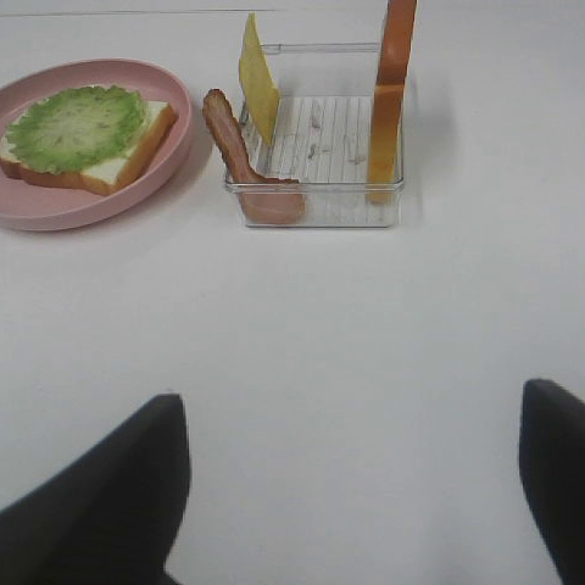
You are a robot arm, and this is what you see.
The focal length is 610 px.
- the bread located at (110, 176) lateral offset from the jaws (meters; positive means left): 0.177
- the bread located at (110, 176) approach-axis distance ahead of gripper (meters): 0.380
